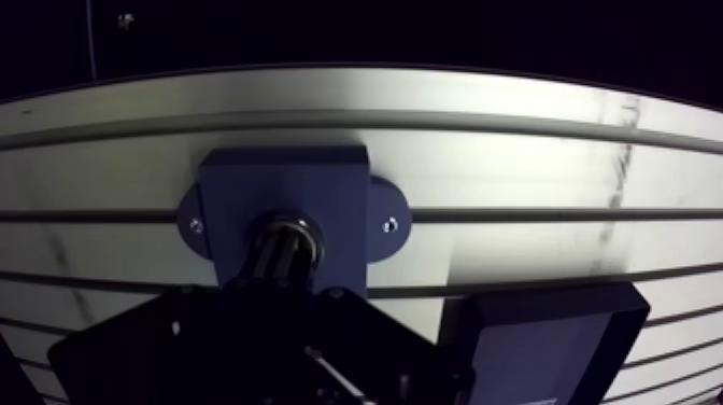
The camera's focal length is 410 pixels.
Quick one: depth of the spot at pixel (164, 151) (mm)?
190 mm
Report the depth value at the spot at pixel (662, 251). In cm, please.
23.0 cm
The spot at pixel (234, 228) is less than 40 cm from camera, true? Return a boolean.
true
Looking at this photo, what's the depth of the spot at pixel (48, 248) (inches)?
8.4 in
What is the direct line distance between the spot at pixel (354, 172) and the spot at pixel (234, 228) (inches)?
2.4 in
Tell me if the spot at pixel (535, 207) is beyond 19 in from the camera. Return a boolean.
false
